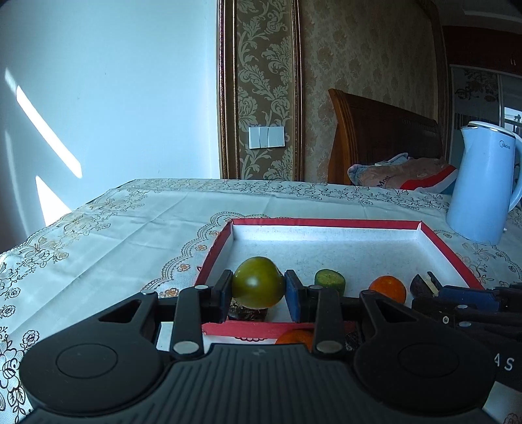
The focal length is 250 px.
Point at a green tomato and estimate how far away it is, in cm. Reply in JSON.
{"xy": [258, 283], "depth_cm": 13.3}
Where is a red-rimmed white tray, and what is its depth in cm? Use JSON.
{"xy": [361, 249], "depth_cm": 33.5}
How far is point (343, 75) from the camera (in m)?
1.18
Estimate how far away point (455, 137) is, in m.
2.49
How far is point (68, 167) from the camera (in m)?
0.69
